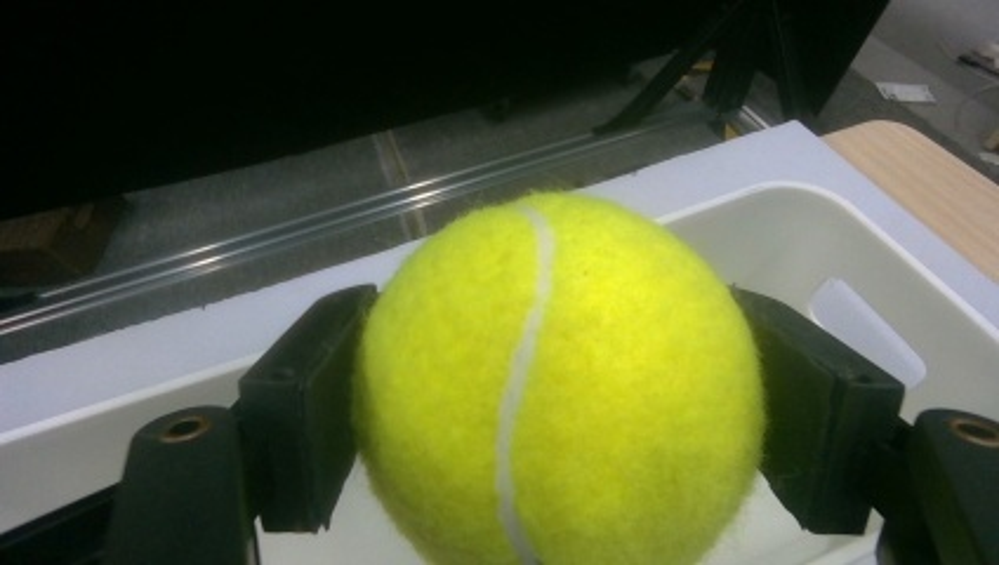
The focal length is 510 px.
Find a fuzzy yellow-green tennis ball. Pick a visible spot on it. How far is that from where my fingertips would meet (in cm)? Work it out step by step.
Where the fingertips would meet: at (539, 312), depth: about 11.2 cm
Fuzzy yellow-green tennis ball: at (559, 389), depth: about 6.4 cm
Forward = object depth - fingertip depth = 6.4 - 11.2 = -4.8 cm
Right of the fingertips: about -0.1 cm
Down from the fingertips: about 0.7 cm
Total distance = sqrt(forward^2 + right^2 + down^2) = sqrt((-4.8)^2 + (-0.1)^2 + 0.7^2) = 4.9 cm
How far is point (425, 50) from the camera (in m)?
1.043
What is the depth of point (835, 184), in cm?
30.2
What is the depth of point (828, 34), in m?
1.078
